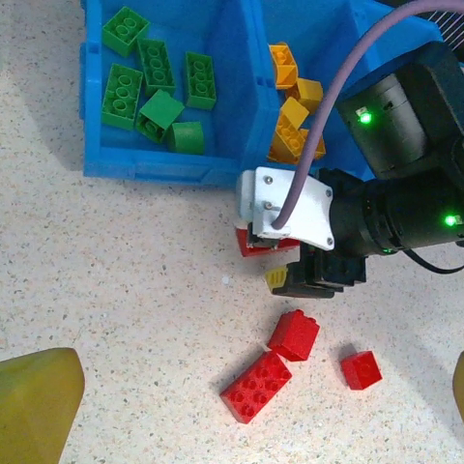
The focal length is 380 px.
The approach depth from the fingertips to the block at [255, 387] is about 0.172 metres.
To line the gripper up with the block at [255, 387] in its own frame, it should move 0.009 metres left and 0.208 metres down.
